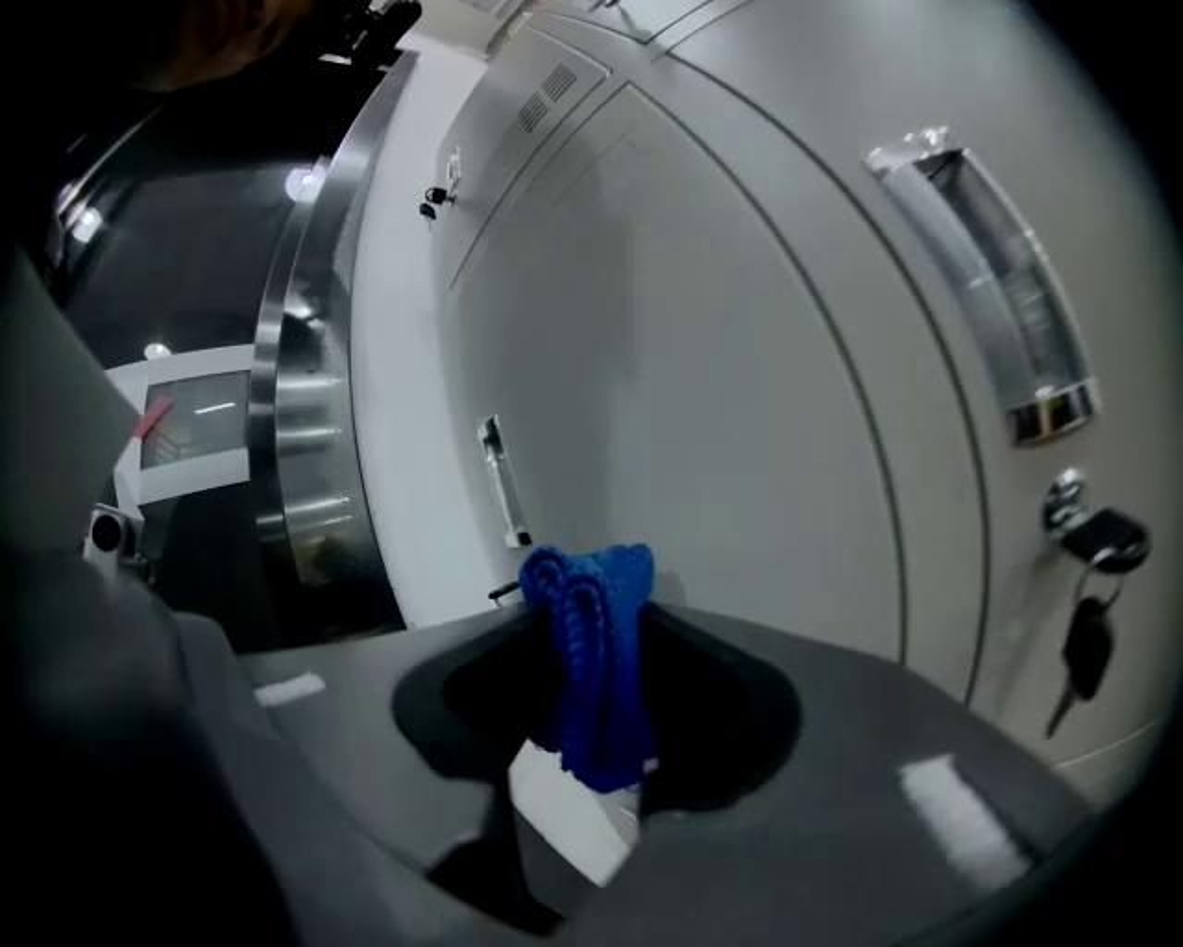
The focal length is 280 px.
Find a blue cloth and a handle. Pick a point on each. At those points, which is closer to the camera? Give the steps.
Blue cloth: at (594, 596), depth ≈ 9.1 cm
Handle: at (514, 533), depth ≈ 21.9 cm
Depths: 9.1 < 21.9
Answer: blue cloth
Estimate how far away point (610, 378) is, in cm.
13.5
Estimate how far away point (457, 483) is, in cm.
28.6
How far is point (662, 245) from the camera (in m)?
0.103
